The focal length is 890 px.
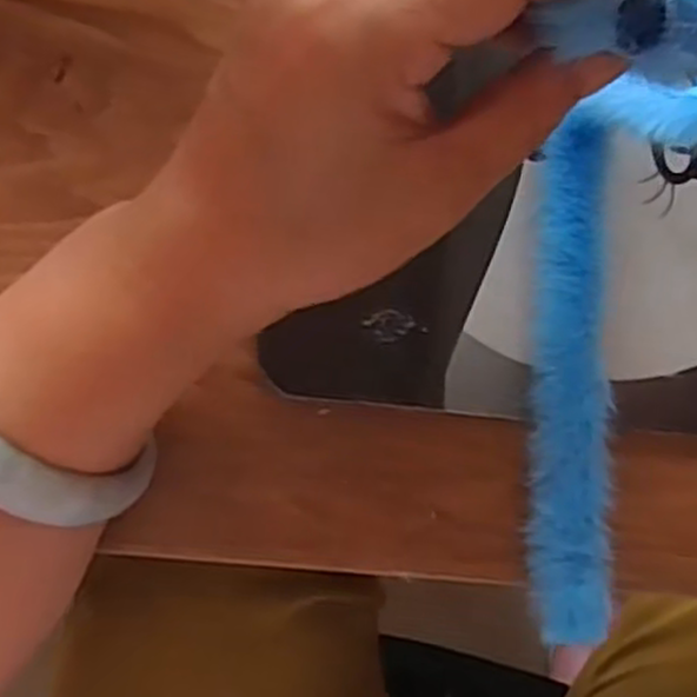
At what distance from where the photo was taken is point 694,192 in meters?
0.296

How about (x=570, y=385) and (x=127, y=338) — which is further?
(x=570, y=385)

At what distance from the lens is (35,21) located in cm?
29.3

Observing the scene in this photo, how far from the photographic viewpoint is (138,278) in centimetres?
21.1

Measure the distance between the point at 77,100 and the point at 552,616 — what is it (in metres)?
0.227

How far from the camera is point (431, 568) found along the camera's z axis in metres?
0.291

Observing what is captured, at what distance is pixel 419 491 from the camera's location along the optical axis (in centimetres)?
29.0

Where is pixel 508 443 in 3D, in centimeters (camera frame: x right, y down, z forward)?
(5.3, 3.1, 29.0)

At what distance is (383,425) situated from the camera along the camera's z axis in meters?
0.290

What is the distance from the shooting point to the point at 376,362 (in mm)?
290

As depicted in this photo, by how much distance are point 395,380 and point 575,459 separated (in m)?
0.063

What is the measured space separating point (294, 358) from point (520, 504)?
0.287 feet

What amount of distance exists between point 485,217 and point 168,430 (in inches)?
4.85

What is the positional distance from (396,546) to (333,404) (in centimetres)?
5.0

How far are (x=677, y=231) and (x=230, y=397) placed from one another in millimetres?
160

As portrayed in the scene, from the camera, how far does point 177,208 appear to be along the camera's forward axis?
0.680 feet

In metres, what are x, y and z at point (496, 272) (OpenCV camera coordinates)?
(0.050, -0.026, 0.291)

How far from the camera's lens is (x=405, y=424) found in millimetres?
291

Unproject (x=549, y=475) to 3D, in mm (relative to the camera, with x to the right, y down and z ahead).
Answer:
(65, 40, 282)
